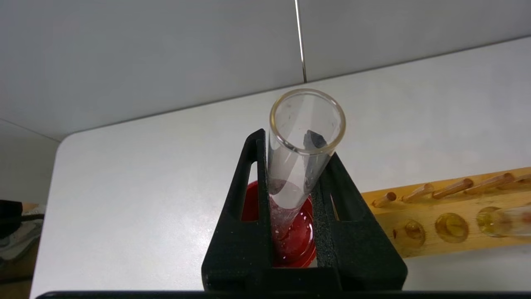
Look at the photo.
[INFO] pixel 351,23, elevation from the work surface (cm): 9
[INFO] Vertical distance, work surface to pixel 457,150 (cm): 0
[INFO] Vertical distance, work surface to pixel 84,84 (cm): 10
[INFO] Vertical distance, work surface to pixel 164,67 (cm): 9
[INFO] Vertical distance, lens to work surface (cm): 32
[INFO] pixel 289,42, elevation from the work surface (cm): 8
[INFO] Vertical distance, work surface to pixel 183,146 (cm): 0
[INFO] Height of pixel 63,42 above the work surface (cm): 16
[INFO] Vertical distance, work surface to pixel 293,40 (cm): 9
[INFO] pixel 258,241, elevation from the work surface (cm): 24
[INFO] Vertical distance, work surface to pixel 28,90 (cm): 11
